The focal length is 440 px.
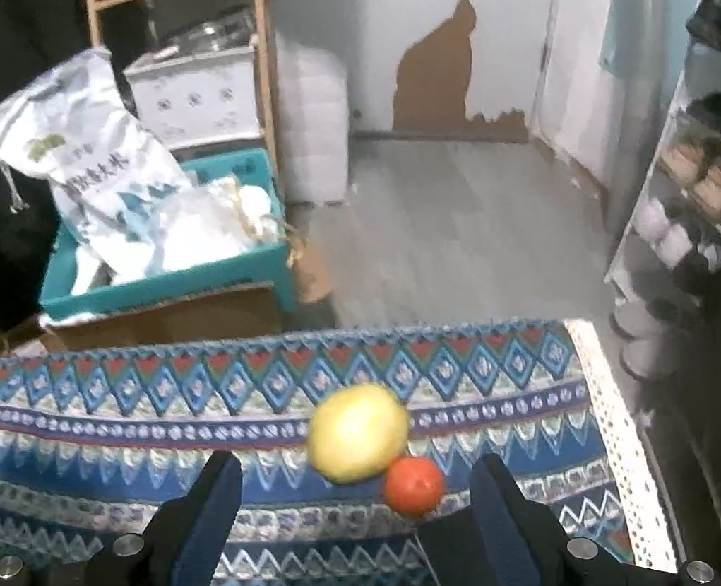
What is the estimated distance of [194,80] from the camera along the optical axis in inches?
24.74

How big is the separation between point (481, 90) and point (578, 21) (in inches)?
19.24

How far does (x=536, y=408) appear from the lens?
13.86 inches

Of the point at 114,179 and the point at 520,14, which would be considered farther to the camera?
the point at 520,14

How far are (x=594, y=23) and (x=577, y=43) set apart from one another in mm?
121

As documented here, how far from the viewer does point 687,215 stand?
758 mm

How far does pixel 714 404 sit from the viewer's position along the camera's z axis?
49.2 cm

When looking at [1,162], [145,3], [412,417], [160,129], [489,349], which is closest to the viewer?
[412,417]

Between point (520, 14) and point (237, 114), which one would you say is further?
point (520, 14)

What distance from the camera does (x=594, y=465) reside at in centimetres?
30.3

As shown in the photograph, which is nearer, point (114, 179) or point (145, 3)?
point (114, 179)

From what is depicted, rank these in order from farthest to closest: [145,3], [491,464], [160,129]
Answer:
[145,3] → [160,129] → [491,464]

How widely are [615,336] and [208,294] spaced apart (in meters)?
0.901

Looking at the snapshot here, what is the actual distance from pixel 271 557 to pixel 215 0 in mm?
1050

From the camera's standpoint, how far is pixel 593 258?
1138mm

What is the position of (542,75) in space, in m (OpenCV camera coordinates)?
(0.716, -0.890, 1.480)

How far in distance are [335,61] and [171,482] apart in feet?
3.219

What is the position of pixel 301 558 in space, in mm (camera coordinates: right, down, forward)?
(-44, 194, 276)

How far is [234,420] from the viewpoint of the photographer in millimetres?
349

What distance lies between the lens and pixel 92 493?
0.291 meters

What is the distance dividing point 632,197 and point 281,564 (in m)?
1.323

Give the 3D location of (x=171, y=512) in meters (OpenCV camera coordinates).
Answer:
(-0.041, 0.046, 0.078)

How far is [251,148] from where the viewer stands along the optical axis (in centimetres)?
73.8
